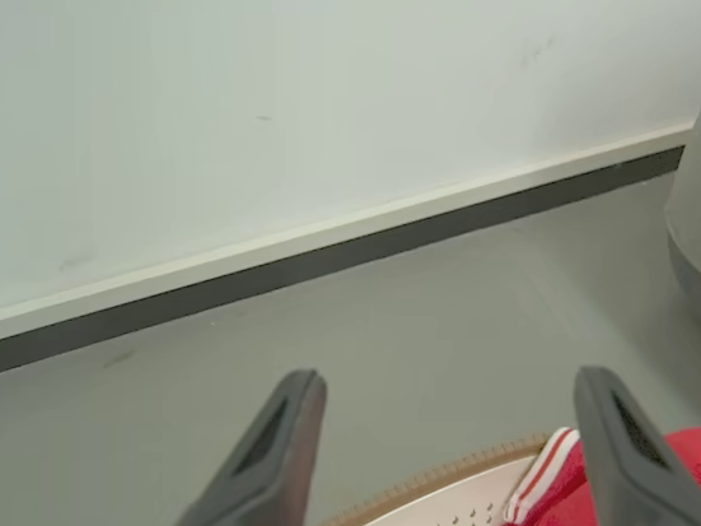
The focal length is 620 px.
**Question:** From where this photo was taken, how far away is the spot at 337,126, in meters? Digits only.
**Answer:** 0.625

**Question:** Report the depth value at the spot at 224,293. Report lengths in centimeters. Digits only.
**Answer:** 69.5

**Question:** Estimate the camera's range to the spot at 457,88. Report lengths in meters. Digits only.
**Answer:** 0.645

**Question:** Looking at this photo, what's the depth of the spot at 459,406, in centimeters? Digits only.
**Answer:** 57.4

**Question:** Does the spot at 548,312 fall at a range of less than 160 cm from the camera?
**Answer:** Yes.

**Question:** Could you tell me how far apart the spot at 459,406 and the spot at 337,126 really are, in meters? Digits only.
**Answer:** 0.295

